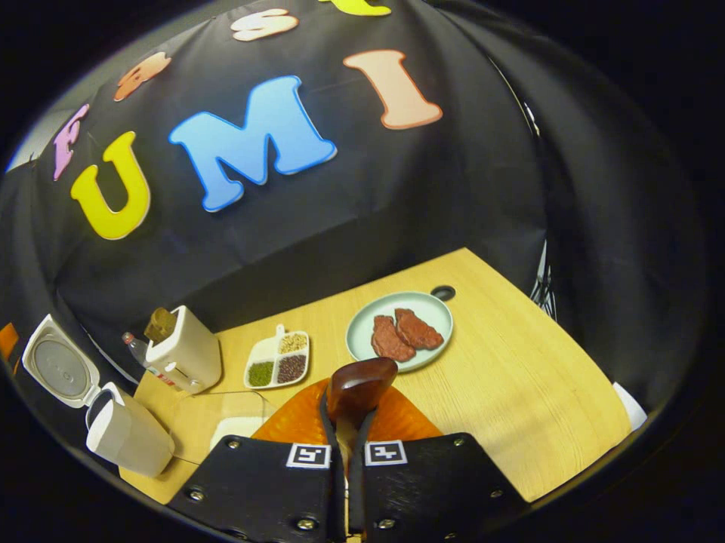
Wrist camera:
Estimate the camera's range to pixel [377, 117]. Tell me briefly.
About 462 mm.
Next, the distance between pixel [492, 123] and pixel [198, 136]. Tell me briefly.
Straight line: 766 mm.
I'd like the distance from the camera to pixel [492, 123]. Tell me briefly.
Pixel [492, 123] sits about 471 mm away.
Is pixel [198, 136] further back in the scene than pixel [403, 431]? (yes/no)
yes
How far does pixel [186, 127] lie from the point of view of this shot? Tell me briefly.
Depth: 383 mm.
